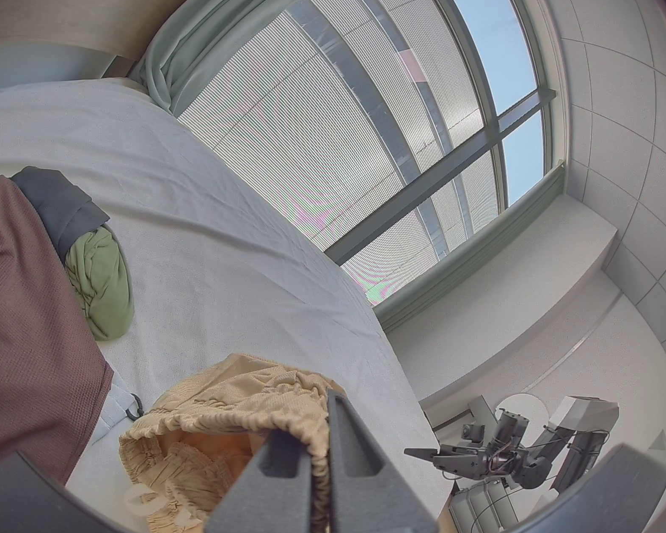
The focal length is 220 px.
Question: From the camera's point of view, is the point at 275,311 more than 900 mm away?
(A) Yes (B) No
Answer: B

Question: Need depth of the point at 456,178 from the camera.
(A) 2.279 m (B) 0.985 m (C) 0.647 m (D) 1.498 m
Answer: D

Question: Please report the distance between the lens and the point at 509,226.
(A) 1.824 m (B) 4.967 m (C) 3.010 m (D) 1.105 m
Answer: A

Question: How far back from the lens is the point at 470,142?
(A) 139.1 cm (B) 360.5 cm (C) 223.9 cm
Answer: A

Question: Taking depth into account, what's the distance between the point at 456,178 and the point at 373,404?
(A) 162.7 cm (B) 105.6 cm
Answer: A

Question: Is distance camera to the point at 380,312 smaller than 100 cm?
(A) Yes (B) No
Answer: B

